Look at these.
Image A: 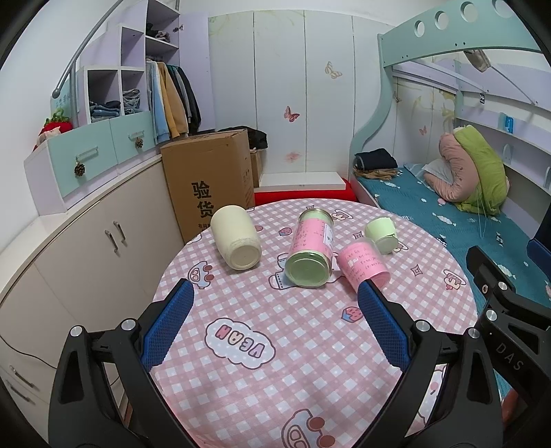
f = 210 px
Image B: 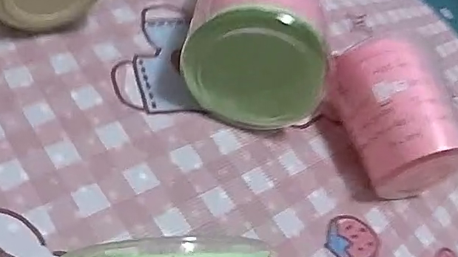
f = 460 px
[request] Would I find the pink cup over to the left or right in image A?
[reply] Right
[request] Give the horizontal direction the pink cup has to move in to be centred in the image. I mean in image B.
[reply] Left
